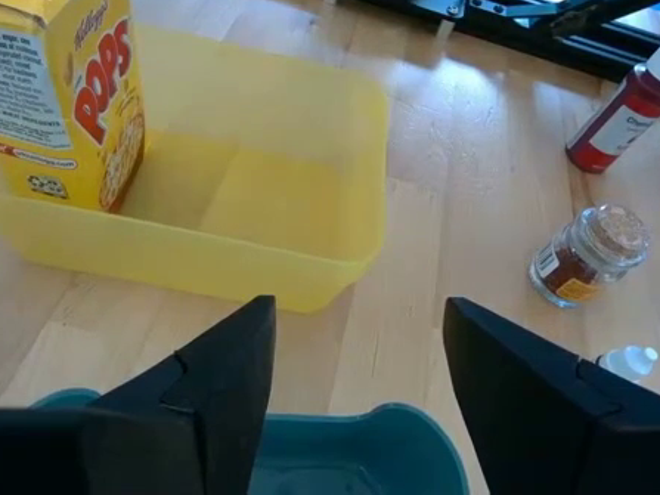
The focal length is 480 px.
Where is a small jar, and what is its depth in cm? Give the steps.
Location: (588, 251)
Edges: (539, 289), (638, 217)
Span in the image = sqrt((638 - 539)^2 + (289 - 217)^2) = 122 px
Real span ≈ 6.5 cm
Depth = focal length * real span / span in the image = 480 * 6.5 / 122 = 25.6 cm
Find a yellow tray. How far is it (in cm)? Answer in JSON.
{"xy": [279, 185], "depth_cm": 29.9}
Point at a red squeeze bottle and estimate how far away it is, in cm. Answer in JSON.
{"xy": [629, 104], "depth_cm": 31.6}
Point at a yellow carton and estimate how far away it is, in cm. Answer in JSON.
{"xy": [37, 83], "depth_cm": 17.1}
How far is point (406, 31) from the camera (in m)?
0.425
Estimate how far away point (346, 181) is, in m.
0.312
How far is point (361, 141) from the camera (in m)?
0.292
